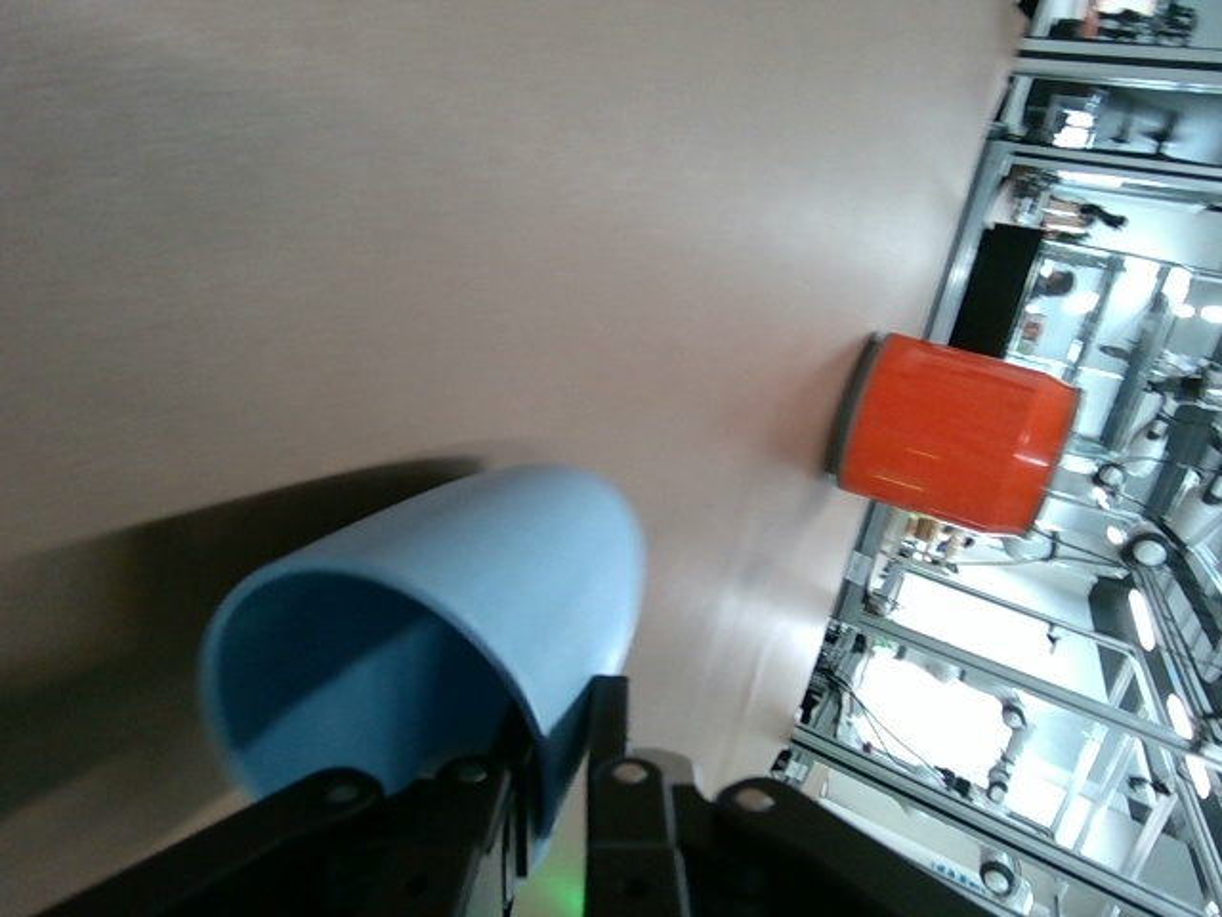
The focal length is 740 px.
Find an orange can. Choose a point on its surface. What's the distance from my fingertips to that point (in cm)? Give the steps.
Where the fingertips would meet: pixel (570, 746), depth ≈ 16.4 cm
Orange can: pixel (951, 434), depth ≈ 71.4 cm
Forward = object depth - fingertip depth = 71.4 - 16.4 = 55.0 cm
Right of the fingertips ≈ 33.5 cm
Down from the fingertips ≈ -9.3 cm
Total distance = √(forward² + right² + down²) = √(55.0² + 33.5² + (-9.3)²) = 65.1 cm
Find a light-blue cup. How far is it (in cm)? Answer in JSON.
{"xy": [375, 650], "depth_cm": 18.6}
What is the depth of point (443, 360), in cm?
19.7
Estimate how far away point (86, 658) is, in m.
0.135
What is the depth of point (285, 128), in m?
0.136
